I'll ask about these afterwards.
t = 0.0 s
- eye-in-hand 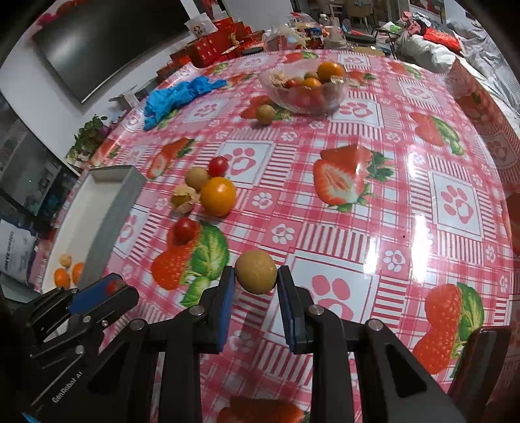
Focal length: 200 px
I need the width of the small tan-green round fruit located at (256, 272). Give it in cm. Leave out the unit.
2.4
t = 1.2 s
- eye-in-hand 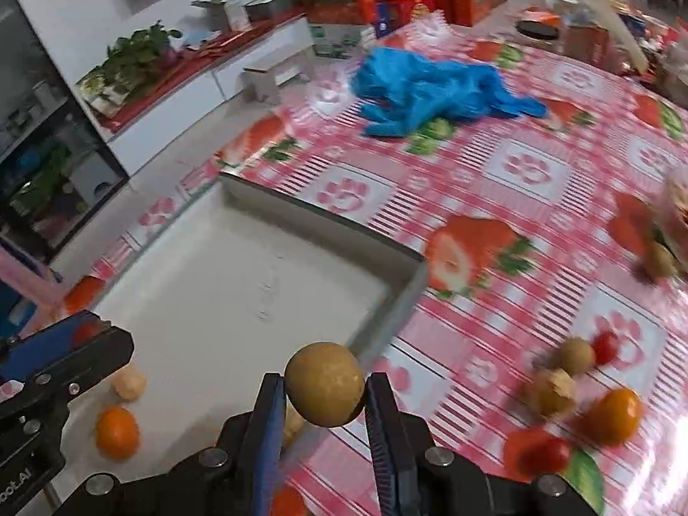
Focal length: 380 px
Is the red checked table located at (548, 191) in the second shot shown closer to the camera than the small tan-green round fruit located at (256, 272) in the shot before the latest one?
nope
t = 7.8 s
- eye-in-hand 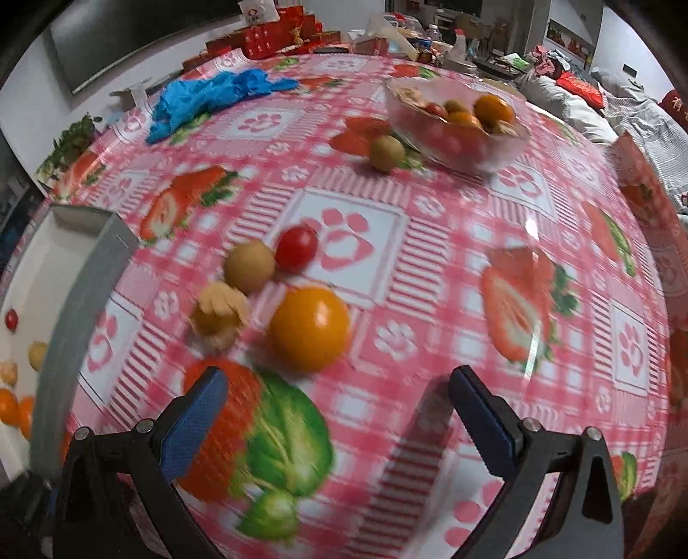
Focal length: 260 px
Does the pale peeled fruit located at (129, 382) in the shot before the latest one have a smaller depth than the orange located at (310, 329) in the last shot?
nope
